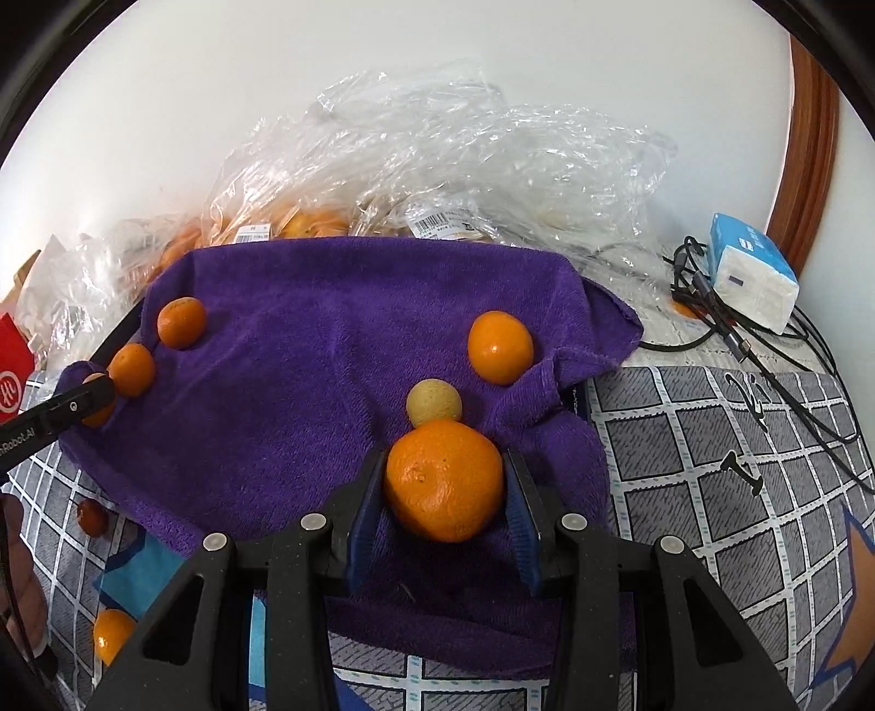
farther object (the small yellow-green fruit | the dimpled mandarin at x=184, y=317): the dimpled mandarin
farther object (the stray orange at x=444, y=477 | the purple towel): the purple towel
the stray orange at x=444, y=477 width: 39 mm
